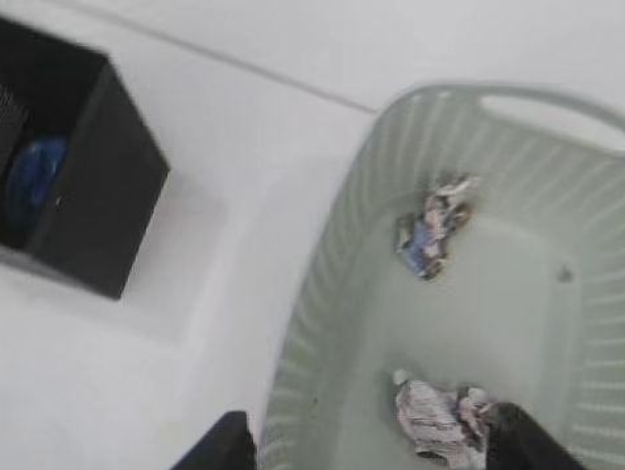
- I need to point straight at the pen holder at x=57, y=172. How much left/right, how much up/down?
- 9.9 centimetres to the left and 2.0 centimetres up to line up with the pen holder at x=57, y=172.
- Along the approach vector, what's the offset from the TCP to the pen holder at x=57, y=172?
- 11.3 centimetres more.
